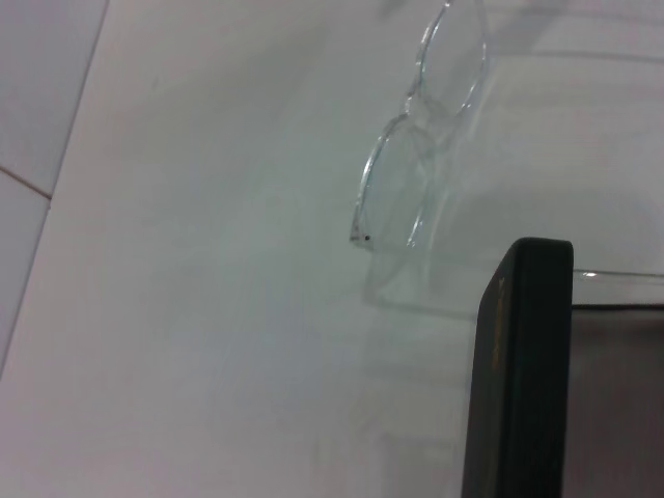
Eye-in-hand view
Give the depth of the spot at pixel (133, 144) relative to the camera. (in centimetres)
45.3 centimetres

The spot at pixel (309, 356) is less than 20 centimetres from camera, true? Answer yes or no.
No

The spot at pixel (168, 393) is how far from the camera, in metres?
0.337 metres

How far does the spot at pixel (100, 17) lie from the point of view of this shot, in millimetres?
545 millimetres

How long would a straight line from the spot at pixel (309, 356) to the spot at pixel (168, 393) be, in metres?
0.086 metres

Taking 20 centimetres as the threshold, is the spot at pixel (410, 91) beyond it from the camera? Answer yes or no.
Yes

